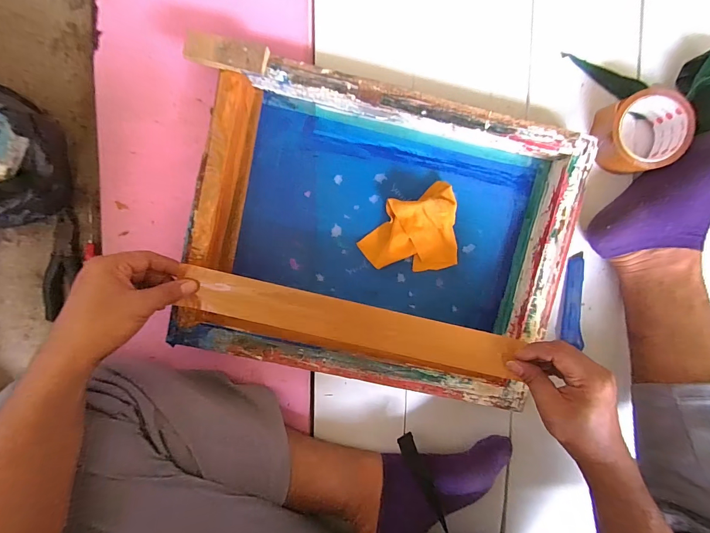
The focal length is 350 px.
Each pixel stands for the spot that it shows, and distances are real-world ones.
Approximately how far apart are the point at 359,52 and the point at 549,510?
0.738m

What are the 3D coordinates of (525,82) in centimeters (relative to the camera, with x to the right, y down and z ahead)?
(22.7, -24.4, 46.2)

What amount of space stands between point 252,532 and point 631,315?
0.556 metres

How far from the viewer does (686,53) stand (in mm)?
448

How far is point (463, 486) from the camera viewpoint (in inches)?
18.30

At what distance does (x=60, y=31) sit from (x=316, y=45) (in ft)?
1.073

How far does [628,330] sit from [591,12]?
1.389ft

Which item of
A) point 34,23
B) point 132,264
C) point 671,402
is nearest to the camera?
point 132,264

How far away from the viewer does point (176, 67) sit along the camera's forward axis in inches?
17.62

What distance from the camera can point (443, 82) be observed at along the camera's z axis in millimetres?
460

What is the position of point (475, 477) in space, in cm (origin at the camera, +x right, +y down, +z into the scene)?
(16.4, 28.6, 46.8)

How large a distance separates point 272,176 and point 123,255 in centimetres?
20.0

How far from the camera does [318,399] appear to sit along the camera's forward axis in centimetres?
49.6

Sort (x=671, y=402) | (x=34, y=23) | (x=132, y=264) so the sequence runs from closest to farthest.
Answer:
(x=132, y=264) → (x=671, y=402) → (x=34, y=23)

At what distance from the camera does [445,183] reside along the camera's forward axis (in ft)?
1.488

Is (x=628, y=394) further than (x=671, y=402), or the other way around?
(x=628, y=394)

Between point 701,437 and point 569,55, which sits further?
point 569,55

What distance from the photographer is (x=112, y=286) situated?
0.334 m

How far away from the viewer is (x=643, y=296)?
439mm

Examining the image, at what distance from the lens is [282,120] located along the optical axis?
45.7cm

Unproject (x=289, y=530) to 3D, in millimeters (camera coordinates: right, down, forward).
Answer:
(-82, 332, 433)

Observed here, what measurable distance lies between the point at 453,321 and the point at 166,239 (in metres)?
0.408

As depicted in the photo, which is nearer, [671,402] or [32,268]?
[671,402]
